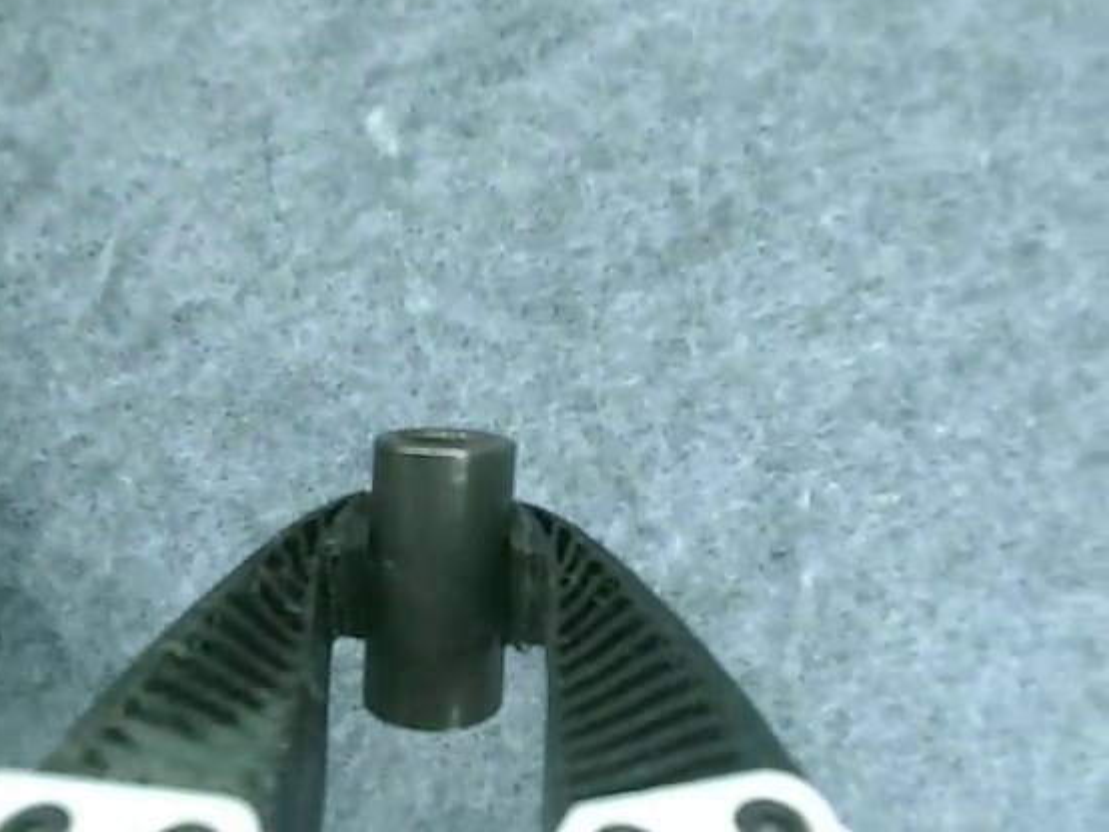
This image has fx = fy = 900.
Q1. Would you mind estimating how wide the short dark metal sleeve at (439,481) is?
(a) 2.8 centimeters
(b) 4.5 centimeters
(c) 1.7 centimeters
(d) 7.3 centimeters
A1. c

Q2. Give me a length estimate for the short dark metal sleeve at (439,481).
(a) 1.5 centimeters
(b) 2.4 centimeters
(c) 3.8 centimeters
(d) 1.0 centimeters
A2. c

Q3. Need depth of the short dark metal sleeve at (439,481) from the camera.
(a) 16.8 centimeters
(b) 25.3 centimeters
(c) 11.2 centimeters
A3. c

